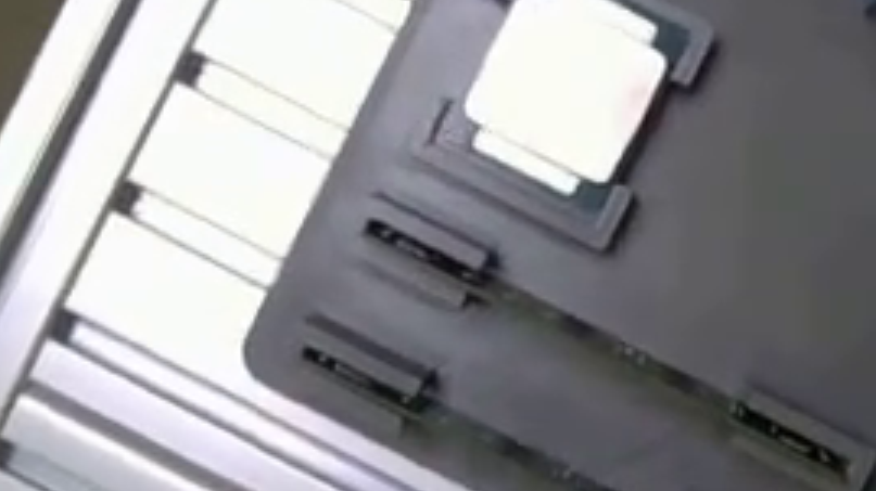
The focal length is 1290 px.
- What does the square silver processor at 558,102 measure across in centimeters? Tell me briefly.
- Somewhere near 4.3 cm.
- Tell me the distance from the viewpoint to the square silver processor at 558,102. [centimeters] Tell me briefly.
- About 32.5 cm.
